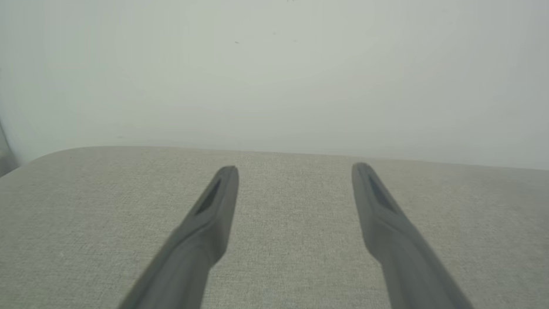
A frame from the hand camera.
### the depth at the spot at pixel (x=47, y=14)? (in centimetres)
61.3cm

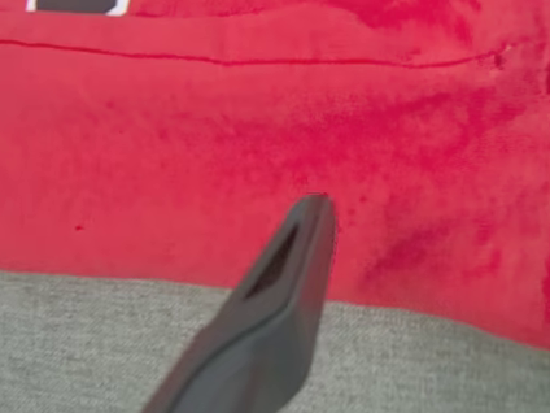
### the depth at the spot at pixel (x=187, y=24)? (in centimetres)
16.6cm

